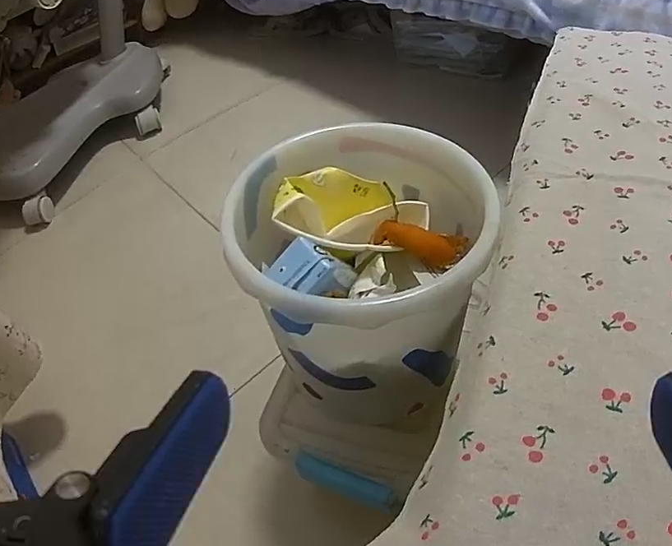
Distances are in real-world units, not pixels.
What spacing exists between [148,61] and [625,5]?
1.05 meters

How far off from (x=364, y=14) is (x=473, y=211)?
108.5cm

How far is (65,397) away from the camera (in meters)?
0.62

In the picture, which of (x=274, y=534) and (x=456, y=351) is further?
(x=274, y=534)

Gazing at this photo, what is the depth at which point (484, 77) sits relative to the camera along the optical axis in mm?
1036

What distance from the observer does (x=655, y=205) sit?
273mm

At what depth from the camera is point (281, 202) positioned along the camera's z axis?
0.35m

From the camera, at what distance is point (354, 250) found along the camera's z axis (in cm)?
35.9

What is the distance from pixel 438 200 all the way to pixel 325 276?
0.423 ft

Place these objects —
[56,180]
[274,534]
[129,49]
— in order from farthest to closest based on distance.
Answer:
[129,49]
[56,180]
[274,534]

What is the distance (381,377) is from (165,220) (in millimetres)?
609

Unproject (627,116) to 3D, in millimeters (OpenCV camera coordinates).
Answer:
(230, -126, 344)

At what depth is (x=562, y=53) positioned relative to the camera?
0.45 m

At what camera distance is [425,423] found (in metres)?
0.41

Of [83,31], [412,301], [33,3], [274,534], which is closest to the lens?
[412,301]

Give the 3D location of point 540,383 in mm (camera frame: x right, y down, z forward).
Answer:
(92, 52, 216)

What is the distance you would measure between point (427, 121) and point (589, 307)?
774 mm

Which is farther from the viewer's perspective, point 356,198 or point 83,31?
point 83,31

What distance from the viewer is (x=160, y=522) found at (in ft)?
0.26

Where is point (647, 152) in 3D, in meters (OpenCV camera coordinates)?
(0.223, -0.087, 0.309)

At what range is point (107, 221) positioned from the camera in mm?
861

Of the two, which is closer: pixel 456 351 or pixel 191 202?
pixel 456 351

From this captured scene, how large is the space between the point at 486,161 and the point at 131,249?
2.055 feet
